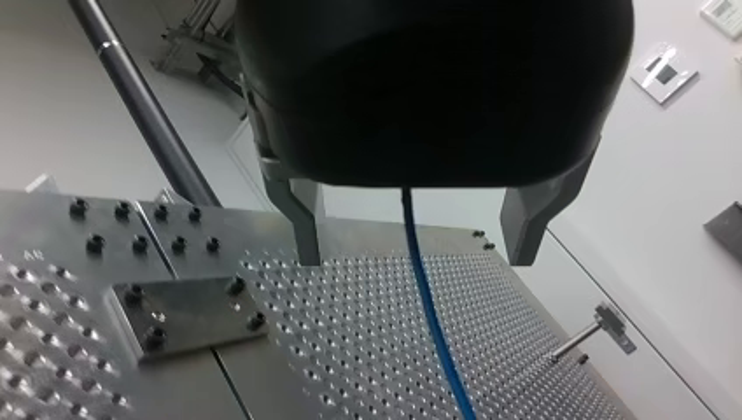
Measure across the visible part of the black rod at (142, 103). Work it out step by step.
Physical size ≈ 2.7 cm
Endpoints: (130, 112), (154, 97)
Apparent size = √((154 − 130)² + (112 − 97)²) = 28 px
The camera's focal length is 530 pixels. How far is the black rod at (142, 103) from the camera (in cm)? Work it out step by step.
Depth = focal length × physical size ÷ apparent size = 530 × 2.7 ÷ 28 = 51.1 cm
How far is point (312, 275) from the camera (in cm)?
46.6
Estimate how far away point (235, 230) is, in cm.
43.2
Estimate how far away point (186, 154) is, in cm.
51.1
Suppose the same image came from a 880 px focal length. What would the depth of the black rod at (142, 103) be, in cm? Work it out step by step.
Depth = focal length × physical size ÷ apparent size = 880 × 2.7 ÷ 28 = 84.9 cm
